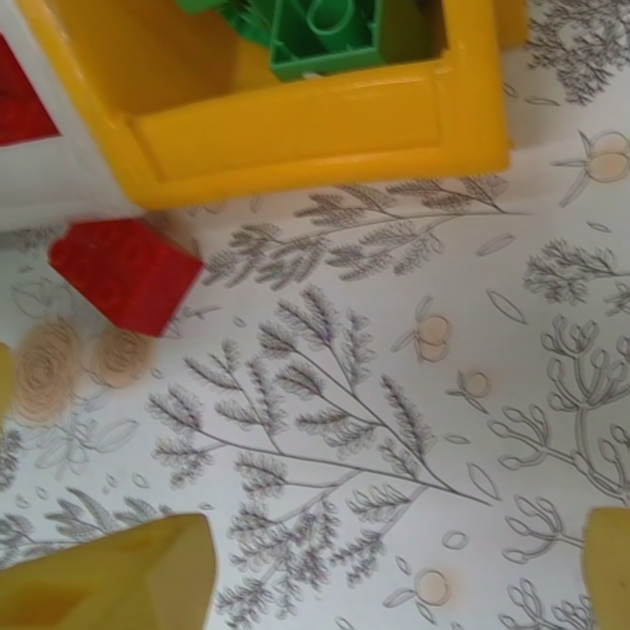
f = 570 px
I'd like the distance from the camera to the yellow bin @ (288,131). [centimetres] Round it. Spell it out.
fifteen centimetres
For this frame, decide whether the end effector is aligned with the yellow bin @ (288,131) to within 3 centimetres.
no
